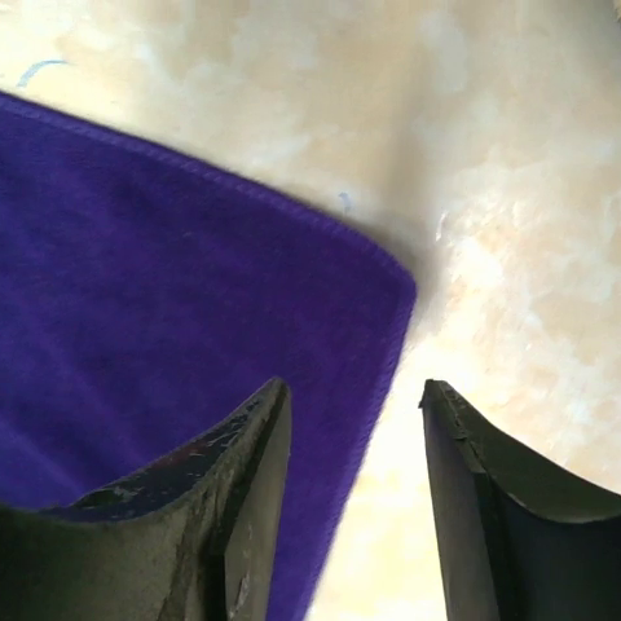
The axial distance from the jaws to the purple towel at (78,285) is 5.8 cm.
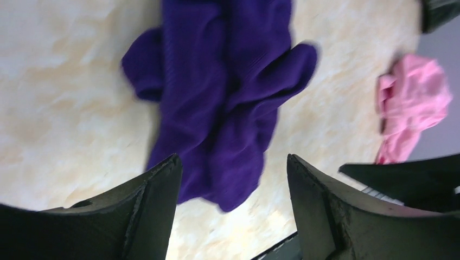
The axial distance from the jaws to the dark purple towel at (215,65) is 6.2 cm.
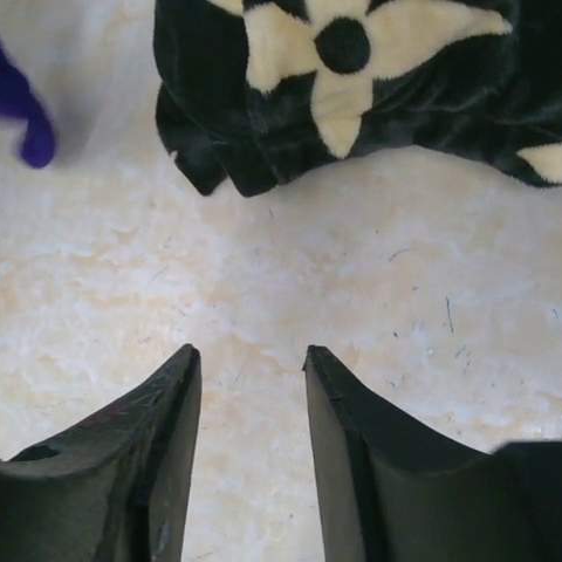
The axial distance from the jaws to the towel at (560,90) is 15.2 cm.
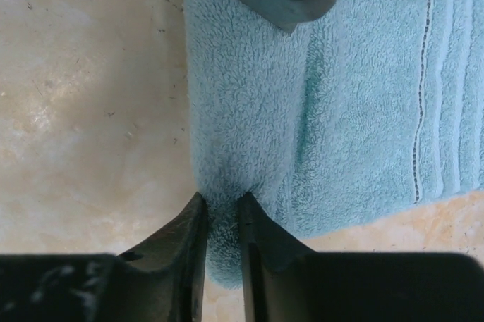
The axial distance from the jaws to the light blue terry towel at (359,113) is 3.4 cm.
